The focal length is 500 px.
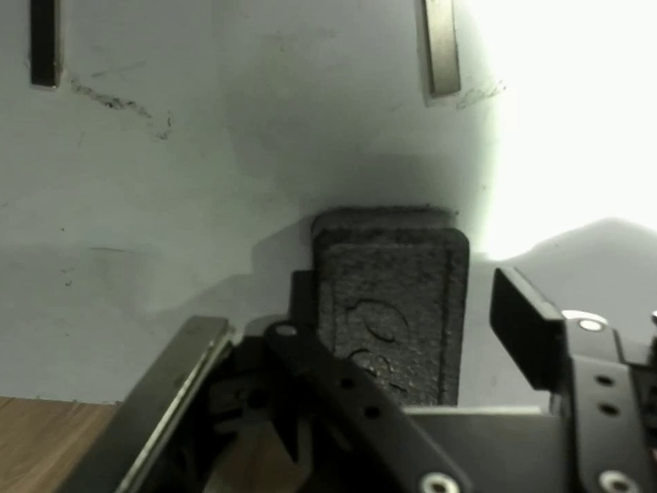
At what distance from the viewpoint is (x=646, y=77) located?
163 mm

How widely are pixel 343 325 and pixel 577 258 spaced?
0.09 meters

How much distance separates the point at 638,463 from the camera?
0.07 meters

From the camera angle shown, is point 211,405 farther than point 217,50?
No

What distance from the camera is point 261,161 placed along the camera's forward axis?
7.20 inches

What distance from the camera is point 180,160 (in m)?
0.19

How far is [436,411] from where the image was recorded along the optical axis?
98 millimetres

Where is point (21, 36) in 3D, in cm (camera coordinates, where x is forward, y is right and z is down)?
(18.1, -11.2, -7.6)

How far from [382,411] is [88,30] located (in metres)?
0.17

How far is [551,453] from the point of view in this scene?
0.09 meters

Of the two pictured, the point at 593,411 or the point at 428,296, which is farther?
the point at 428,296

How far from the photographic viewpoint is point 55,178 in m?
0.19

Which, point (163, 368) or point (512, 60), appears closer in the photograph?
point (163, 368)

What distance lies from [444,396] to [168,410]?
0.355 ft

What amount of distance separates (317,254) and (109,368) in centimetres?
10.9

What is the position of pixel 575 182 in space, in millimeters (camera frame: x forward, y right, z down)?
(174, 84, -22)

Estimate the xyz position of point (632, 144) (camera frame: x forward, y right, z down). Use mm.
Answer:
(169, 101, -34)

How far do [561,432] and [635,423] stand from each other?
0.01 m

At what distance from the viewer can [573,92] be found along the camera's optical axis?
167mm

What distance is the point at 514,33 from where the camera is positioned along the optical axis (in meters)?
0.16

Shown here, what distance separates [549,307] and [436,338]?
0.04 m
